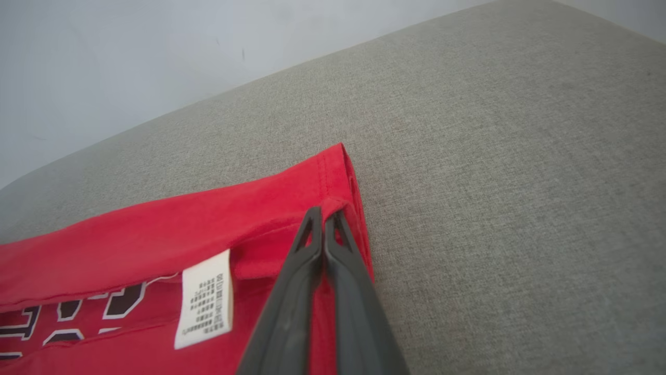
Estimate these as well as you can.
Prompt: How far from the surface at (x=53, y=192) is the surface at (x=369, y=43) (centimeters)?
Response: It's about 40.9 cm.

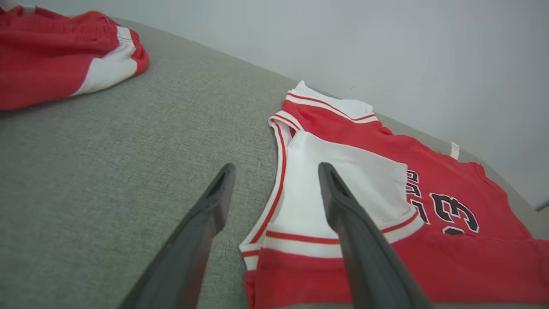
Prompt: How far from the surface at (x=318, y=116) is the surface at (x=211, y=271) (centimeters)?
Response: It's about 19.9 cm.

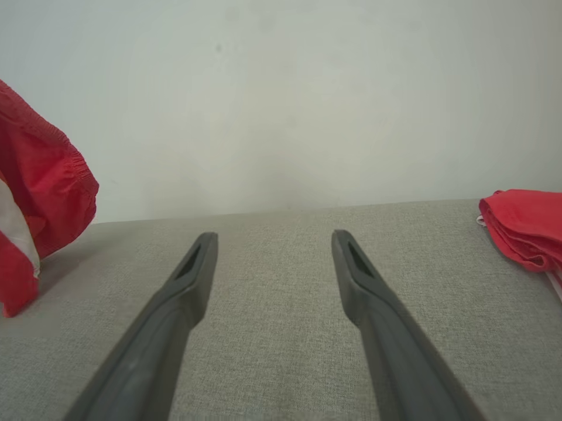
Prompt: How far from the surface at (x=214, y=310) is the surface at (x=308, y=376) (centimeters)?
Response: It's about 10.0 cm.

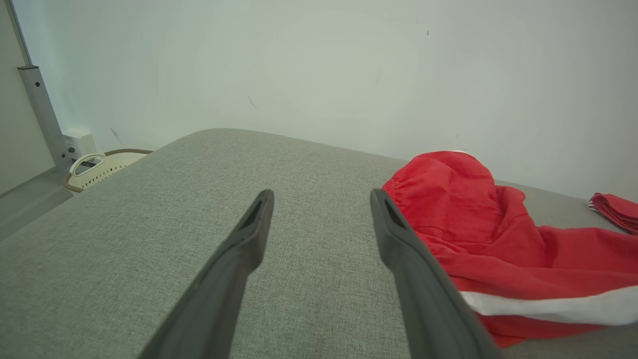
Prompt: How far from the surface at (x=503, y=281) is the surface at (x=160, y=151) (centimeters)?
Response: It's about 44.3 cm.

